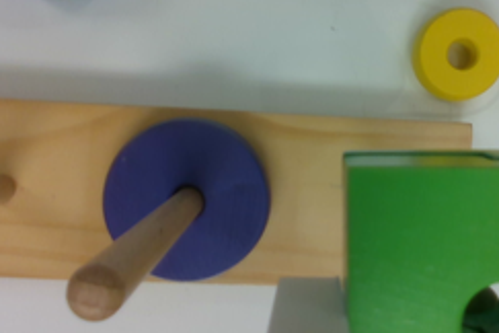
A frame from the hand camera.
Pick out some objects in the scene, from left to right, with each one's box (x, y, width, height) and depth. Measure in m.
1. wooden peg board: [0, 101, 472, 183], 0.307 m
2. purple round disc: [103, 119, 168, 163], 0.290 m

